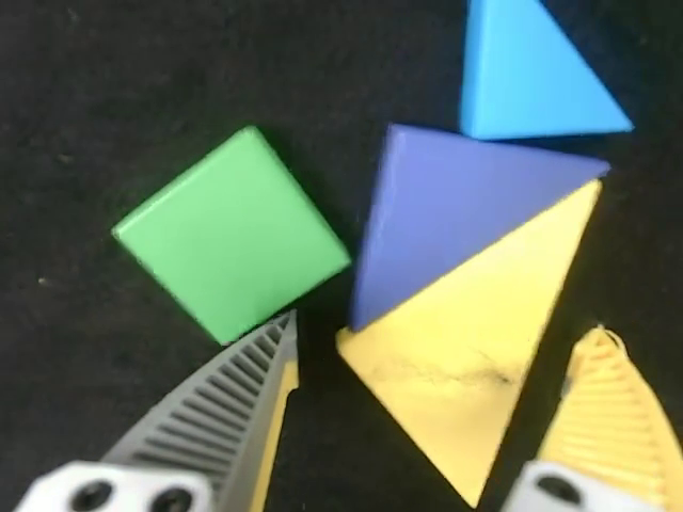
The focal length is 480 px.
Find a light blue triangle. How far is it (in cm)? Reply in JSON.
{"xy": [528, 80], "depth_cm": 9.6}
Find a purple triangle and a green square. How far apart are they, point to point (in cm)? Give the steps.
Purple triangle: at (447, 214), depth: about 10.5 cm
Green square: at (231, 235), depth: about 10.1 cm
Offset across the image: about 4.7 cm
Depth offset = 10.5 - 10.1 = 0.4 cm
Total distance = sqrt(offset across the image^2 + depth offset^2) = sqrt(4.7^2 + 0.4^2) = 4.7 cm
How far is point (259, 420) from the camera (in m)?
0.091
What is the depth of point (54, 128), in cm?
10.0
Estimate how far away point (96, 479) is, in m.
0.071
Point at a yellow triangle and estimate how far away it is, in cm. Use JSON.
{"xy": [471, 351], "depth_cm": 11.4}
